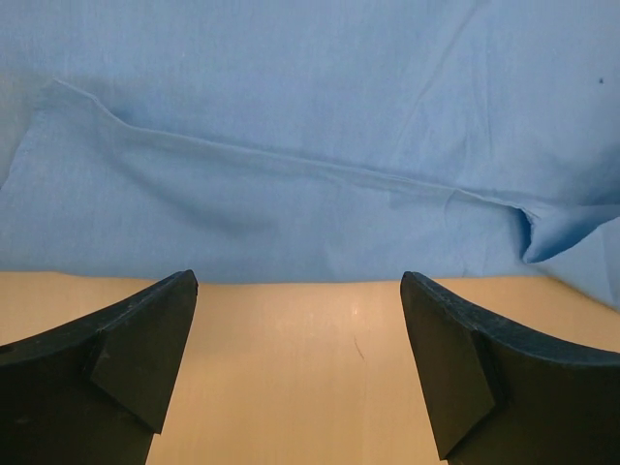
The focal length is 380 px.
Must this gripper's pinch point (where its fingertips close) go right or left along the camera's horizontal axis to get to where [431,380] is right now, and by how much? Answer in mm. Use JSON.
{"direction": "right", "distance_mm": 43}

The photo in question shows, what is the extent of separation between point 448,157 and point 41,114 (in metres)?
0.270

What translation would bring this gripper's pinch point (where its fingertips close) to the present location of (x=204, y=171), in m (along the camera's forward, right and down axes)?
(0.088, -0.062, -0.058)

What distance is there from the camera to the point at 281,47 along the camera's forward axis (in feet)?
0.806

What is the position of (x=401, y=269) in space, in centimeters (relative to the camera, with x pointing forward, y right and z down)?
(29.5, 6.9, 2.5)

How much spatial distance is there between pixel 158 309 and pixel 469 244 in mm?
265

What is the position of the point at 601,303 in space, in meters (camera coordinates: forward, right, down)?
(0.380, 0.292, 0.067)

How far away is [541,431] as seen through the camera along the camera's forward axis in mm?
64

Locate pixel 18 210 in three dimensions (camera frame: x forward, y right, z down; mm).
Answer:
(209, -164, -15)

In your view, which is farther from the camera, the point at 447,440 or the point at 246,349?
the point at 246,349

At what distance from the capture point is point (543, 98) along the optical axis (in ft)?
1.052

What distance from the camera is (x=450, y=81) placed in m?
0.290

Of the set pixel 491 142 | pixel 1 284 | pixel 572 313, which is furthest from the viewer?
pixel 572 313

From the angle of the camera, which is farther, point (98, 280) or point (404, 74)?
point (404, 74)

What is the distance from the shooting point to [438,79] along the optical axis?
28.6cm

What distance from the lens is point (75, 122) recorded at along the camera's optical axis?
0.212 m

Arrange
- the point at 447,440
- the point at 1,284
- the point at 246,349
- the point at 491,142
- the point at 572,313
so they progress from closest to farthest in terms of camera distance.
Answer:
the point at 447,440
the point at 1,284
the point at 246,349
the point at 491,142
the point at 572,313

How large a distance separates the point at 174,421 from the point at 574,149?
1.294 feet

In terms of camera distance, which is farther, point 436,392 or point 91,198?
point 91,198

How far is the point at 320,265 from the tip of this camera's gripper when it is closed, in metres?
0.122

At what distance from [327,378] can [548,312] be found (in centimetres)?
22.8

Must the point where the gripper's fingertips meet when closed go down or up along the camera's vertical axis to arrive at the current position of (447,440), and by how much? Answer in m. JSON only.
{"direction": "down", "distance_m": 0.039}

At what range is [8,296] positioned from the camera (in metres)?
0.214

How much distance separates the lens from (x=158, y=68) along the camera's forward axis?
0.223 meters

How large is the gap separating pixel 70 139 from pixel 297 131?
13.5 cm

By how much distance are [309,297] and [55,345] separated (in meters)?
0.207

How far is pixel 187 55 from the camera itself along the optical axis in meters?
0.227
